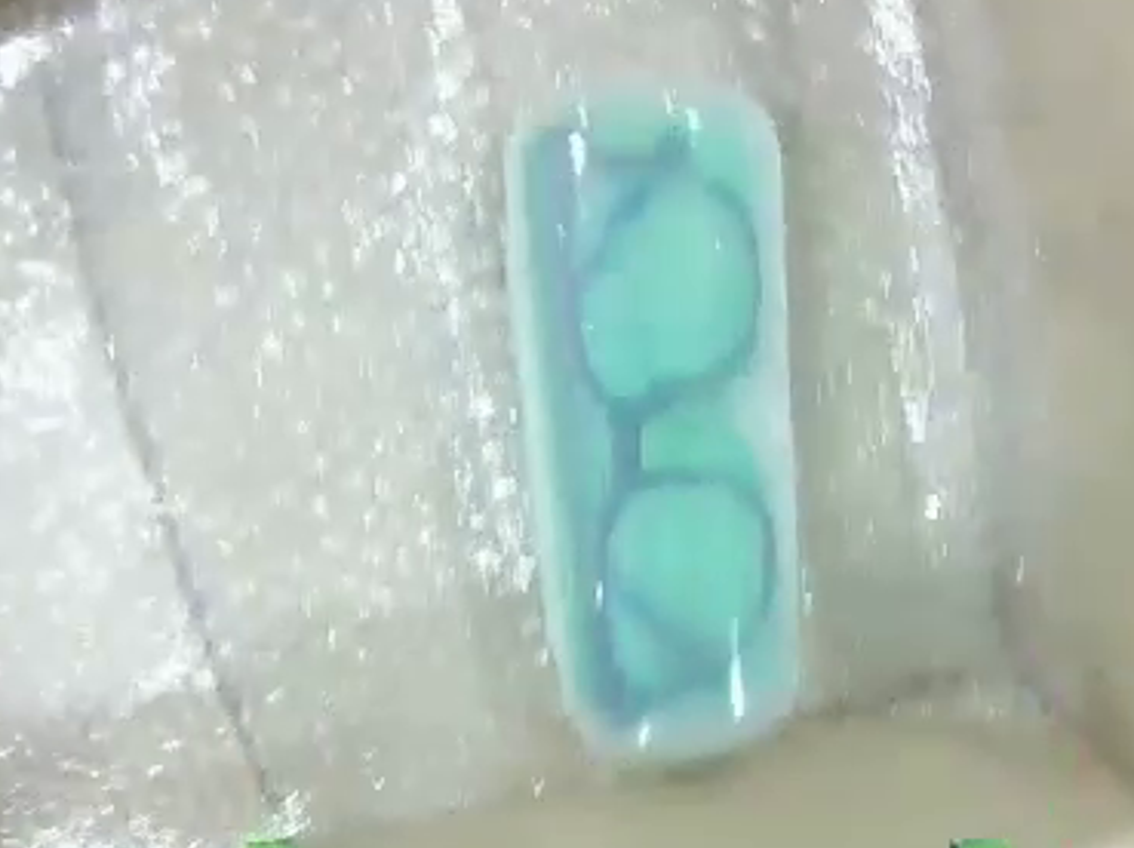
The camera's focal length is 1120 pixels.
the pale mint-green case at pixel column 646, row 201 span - 15.3 centimeters.
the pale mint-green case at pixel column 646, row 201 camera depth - 23.0 centimeters.
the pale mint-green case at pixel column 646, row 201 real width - 5.9 centimeters.
